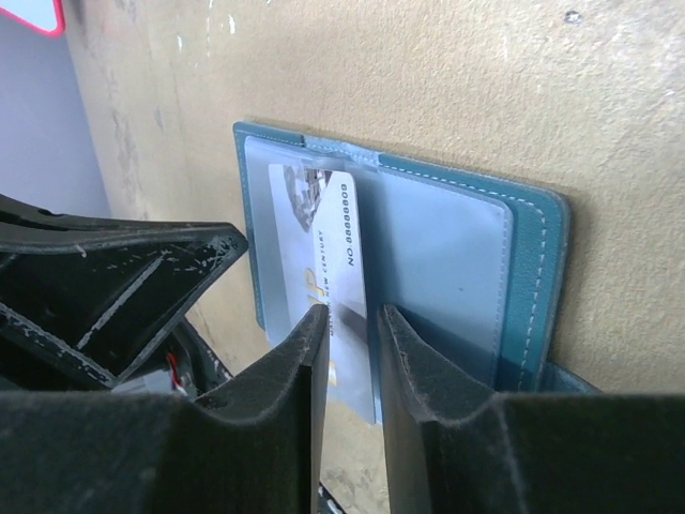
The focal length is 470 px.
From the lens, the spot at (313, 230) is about 6 in away.
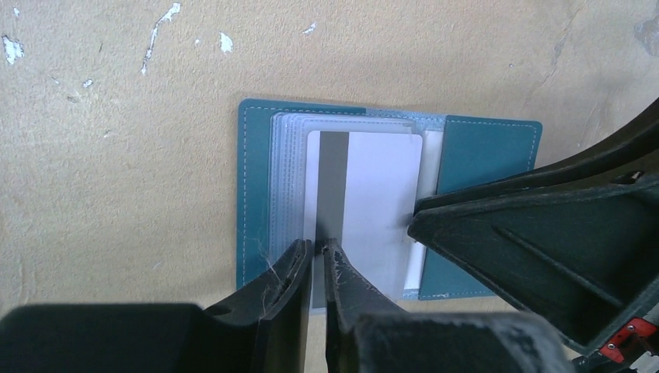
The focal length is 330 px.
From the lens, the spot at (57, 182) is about 5 in away.
